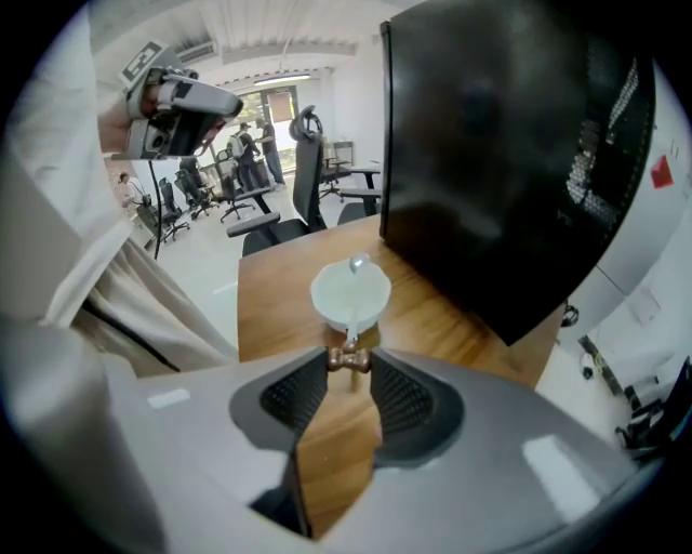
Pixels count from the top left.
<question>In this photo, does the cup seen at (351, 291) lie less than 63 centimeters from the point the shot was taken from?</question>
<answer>yep</answer>
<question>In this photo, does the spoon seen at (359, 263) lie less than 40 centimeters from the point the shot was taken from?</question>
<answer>yep</answer>
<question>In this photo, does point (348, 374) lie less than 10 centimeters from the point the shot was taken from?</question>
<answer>nope</answer>
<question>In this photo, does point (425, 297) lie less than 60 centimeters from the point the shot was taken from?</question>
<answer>yep</answer>
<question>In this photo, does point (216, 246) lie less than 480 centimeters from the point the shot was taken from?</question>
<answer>yep</answer>
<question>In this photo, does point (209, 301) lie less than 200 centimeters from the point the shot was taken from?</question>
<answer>yep</answer>
